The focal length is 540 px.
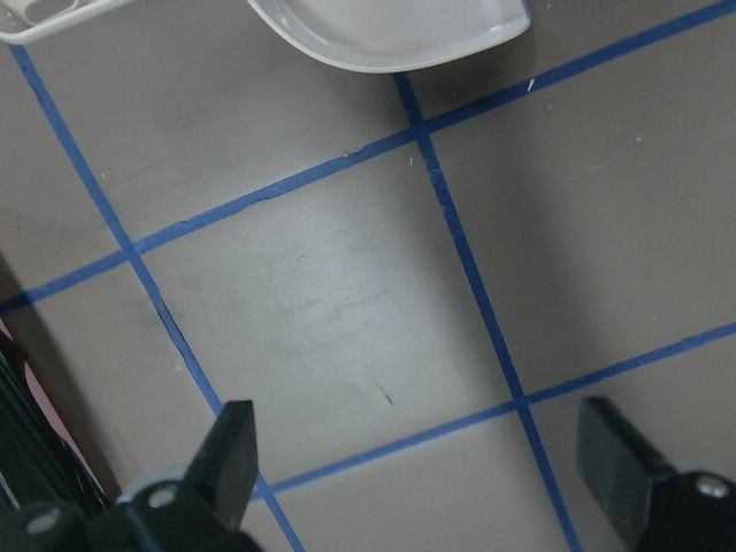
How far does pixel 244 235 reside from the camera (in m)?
0.407

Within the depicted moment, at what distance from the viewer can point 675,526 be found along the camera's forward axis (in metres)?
0.082

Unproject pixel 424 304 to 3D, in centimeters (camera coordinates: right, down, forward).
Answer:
(3.7, 2.3, 42.2)

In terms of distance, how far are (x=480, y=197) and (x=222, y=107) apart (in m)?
0.195

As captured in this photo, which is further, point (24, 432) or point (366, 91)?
point (24, 432)

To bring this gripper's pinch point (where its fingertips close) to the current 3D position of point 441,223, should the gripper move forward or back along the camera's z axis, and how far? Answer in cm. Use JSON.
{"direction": "forward", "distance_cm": 24.4}

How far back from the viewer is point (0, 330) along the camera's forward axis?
1.376 ft

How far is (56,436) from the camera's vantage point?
43.0cm

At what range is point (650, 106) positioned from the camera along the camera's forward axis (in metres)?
0.376

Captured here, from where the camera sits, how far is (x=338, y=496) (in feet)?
1.574

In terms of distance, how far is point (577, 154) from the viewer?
386 mm

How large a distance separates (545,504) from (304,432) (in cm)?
22.5

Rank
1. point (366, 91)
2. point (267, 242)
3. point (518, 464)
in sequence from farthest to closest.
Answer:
point (518, 464) → point (267, 242) → point (366, 91)

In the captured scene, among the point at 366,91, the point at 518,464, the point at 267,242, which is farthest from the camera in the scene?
the point at 518,464

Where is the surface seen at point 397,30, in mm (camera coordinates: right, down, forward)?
(13, -163, 359)

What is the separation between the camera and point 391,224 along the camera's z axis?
15.89 inches

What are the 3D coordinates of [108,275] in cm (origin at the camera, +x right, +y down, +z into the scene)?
(-20.9, 0.1, 41.7)

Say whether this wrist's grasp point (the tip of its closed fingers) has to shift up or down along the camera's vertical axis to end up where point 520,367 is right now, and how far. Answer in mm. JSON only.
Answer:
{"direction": "down", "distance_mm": 37}

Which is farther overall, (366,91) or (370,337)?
(370,337)

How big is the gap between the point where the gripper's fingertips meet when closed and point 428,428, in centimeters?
31.3

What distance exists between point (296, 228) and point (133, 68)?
0.511 feet

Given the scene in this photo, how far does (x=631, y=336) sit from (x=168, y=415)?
0.388 metres

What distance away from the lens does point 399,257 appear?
41.1 centimetres

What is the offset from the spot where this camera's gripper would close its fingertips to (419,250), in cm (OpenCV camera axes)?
(2.0, -5.7, 25.0)

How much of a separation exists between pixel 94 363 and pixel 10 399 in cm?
6.2

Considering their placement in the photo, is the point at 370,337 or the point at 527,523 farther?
the point at 527,523

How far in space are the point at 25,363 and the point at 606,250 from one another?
468 millimetres
